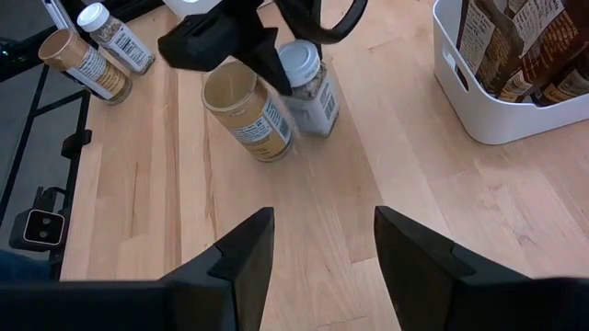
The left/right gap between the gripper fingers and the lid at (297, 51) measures 9 mm to the left.
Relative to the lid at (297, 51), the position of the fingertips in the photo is lower.
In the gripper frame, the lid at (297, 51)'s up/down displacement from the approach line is 59 mm up.
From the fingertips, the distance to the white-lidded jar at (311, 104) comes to 194 mm.
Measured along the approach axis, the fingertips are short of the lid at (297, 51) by 191 mm.
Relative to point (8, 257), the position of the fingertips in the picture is higher.
